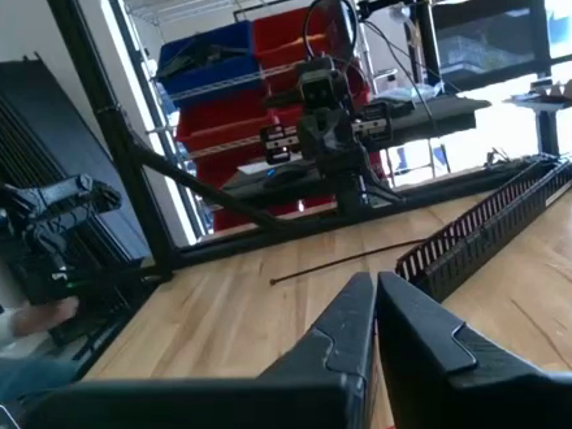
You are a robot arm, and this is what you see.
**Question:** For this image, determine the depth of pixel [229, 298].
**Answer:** 588 millimeters.

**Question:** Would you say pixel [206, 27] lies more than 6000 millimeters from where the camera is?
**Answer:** No.

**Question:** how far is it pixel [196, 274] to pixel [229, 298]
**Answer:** 139 millimeters.

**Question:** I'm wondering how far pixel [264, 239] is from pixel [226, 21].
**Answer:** 2131 millimeters.

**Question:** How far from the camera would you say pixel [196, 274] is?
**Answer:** 709 millimeters.

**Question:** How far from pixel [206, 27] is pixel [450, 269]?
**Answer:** 2485 millimeters.

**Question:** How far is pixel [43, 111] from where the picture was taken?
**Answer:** 2294 millimeters.

